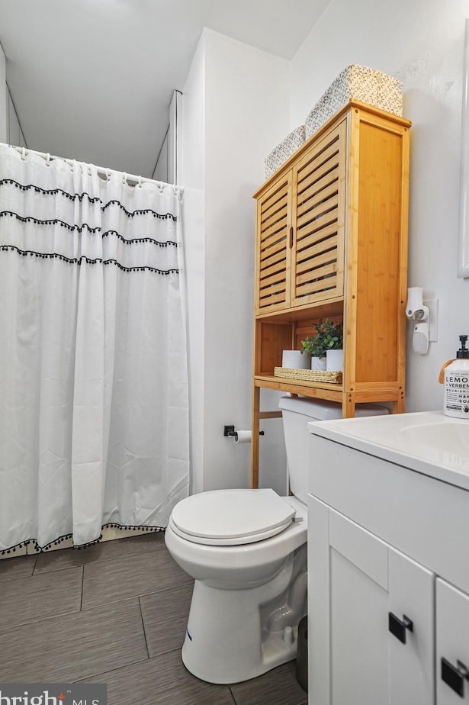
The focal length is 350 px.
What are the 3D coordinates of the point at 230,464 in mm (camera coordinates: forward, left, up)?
(1775, 20, -571)

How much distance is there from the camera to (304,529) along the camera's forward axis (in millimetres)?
1144

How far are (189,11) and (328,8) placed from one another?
2.10 feet

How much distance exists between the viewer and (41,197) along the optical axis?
1739 mm

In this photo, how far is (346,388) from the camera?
106 centimetres

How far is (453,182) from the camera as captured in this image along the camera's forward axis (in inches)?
40.9

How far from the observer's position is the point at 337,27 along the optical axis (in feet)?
5.08

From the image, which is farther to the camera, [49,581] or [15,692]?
[49,581]

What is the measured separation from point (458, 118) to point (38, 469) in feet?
7.14

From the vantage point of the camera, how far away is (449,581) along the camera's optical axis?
1.60ft

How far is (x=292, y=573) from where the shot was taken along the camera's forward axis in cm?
119

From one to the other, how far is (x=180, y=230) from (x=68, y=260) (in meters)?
0.63

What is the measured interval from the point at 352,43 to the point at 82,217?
143cm

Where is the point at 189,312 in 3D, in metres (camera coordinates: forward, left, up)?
(1.97, 0.25, 0.23)

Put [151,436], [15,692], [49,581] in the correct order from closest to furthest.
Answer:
[15,692], [49,581], [151,436]

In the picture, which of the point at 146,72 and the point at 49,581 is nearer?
the point at 49,581

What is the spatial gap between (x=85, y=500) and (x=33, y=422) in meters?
0.47

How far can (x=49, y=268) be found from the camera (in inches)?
69.1

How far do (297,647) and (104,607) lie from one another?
2.50 ft

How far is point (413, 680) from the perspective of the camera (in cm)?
54

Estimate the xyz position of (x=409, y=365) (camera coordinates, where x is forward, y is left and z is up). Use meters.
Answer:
(1.17, -0.58, -0.04)

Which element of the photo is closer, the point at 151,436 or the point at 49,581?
the point at 49,581

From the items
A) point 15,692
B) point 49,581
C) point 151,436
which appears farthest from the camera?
point 151,436
